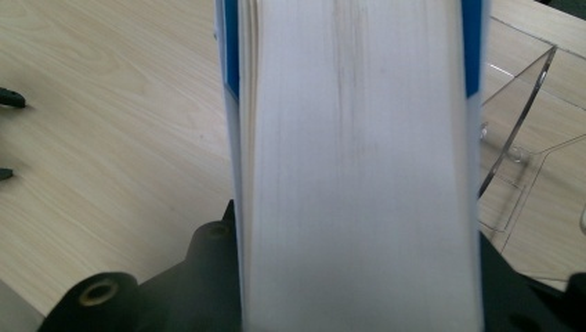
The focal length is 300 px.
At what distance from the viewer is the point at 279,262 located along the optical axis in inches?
2.47

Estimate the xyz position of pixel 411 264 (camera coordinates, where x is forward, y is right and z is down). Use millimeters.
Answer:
(61, 24, 20)

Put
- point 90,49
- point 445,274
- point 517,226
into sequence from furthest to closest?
point 90,49
point 517,226
point 445,274

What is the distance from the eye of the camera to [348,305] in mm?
61

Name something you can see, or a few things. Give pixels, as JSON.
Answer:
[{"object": "clear plastic stand", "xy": [525, 139]}]

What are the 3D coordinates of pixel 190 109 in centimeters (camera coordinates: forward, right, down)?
(35.1, -12.0, -6.5)

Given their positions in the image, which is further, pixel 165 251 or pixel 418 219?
pixel 165 251

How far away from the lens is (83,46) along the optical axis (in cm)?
38.4

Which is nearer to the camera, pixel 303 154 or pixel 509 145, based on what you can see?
pixel 303 154

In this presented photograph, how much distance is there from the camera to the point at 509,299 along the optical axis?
60 mm

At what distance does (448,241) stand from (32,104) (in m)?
0.471

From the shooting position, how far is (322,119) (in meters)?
0.065

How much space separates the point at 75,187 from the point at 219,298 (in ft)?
1.161

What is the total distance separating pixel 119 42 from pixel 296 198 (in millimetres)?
423

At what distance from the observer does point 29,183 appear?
336mm

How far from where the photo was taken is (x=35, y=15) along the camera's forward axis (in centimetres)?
40.1

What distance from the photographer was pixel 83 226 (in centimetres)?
31.9

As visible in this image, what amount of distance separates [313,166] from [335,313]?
0.030 meters
